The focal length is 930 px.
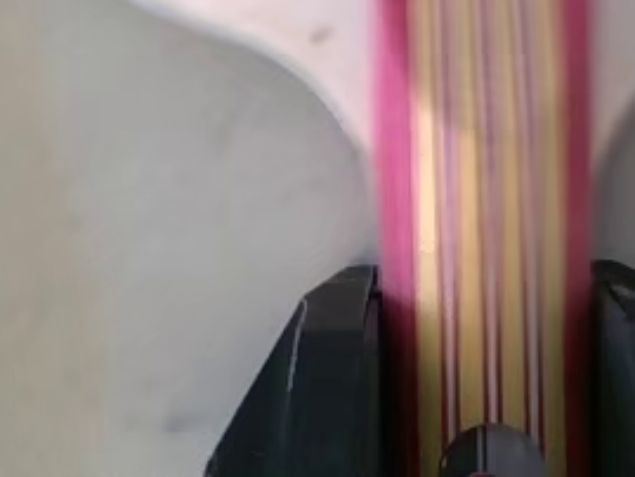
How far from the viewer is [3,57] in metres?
0.138

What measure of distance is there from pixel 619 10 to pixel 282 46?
4.2cm

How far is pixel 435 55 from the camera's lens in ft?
0.359

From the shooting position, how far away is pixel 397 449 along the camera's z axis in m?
0.110

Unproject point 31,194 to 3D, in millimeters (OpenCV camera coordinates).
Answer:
(-40, -6, 137)

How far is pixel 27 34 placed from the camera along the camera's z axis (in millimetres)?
138

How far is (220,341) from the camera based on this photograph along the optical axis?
0.435 feet

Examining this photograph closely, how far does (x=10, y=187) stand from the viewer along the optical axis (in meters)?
0.138

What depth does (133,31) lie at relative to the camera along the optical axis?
13.6cm

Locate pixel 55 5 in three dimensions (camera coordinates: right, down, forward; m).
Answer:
(-0.037, -0.033, 0.138)

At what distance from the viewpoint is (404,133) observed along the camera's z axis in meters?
0.111

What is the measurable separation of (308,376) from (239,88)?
0.171ft

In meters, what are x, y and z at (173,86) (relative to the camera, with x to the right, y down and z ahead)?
(-0.020, -0.022, 0.135)

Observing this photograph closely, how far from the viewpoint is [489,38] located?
109 mm

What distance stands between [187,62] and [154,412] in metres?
0.050

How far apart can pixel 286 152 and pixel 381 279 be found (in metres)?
0.027
